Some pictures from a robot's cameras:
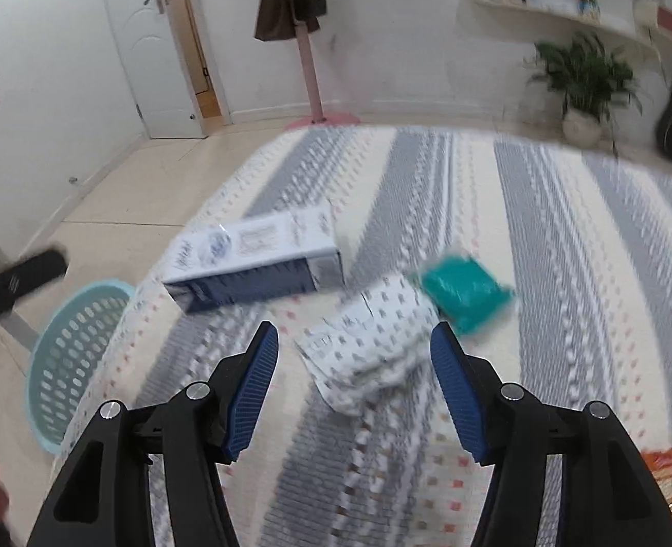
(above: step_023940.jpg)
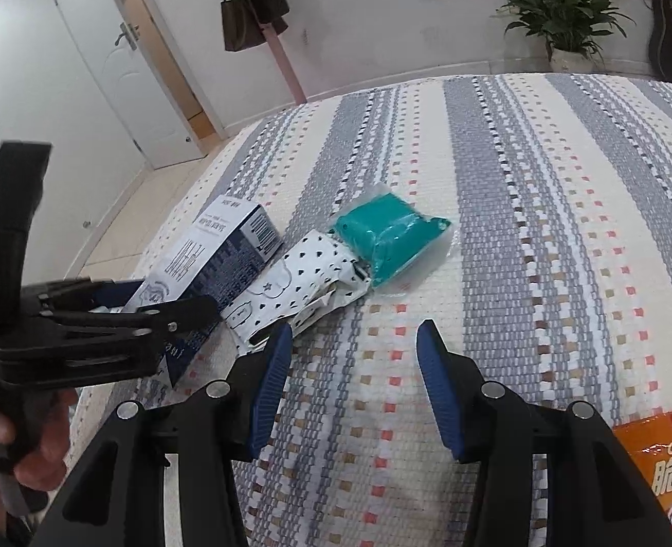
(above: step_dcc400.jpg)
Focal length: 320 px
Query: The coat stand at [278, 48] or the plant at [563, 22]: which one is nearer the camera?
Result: It looks like the plant is nearer.
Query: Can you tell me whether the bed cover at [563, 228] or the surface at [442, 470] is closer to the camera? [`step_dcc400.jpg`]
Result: The surface at [442, 470] is nearer the lens.
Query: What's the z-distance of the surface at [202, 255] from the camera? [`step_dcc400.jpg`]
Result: I'd estimate 0.190 m.
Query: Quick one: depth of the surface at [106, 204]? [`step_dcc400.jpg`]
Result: Approximately 1.774 m.
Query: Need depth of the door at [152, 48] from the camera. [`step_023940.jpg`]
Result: Roughly 1.274 m from the viewpoint.
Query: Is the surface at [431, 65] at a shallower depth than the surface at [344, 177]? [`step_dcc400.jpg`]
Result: No
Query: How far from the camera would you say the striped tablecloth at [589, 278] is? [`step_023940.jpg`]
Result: I'd estimate 0.190 m.
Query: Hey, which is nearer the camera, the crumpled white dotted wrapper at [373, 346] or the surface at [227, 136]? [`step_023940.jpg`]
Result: The crumpled white dotted wrapper at [373, 346].
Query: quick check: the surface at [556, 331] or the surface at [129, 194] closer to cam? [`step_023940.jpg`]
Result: The surface at [556, 331] is the nearer one.
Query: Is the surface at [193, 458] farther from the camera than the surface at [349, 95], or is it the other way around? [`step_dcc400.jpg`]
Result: That would be the surface at [349, 95].
